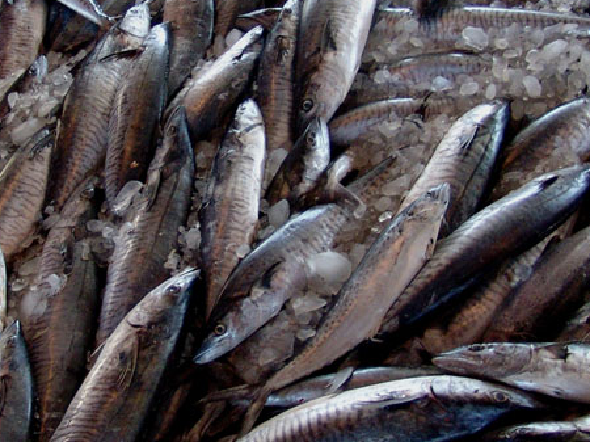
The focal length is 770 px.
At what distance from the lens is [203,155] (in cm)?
291

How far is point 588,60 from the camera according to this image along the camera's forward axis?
2.86 metres

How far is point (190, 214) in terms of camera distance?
8.87 feet

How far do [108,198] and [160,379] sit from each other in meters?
0.81

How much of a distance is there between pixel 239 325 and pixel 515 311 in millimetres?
797

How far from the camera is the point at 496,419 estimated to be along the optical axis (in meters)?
2.02

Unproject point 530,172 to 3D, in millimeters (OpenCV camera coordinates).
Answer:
(770, -169, 2668)

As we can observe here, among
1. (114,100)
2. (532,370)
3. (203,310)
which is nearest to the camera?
(532,370)

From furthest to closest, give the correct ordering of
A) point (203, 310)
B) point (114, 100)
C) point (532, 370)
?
point (114, 100) → point (203, 310) → point (532, 370)

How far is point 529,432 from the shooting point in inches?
78.8

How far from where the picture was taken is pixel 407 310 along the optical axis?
230 centimetres

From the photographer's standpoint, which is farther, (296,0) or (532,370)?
(296,0)

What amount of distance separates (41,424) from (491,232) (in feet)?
4.74

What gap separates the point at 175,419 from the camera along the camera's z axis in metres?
2.31

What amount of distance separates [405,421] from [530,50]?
5.30 feet

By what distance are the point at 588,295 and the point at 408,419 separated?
0.72 meters

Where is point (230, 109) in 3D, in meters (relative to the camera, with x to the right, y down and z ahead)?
(-0.26, -0.44, 3.00)

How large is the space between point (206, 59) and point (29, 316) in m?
1.35

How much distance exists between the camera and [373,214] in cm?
263

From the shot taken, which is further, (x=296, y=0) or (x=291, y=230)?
(x=296, y=0)

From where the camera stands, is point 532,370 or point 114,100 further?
point 114,100

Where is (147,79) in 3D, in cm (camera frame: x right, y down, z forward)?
(-59, -56, 297)

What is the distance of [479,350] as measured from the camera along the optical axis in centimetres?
209
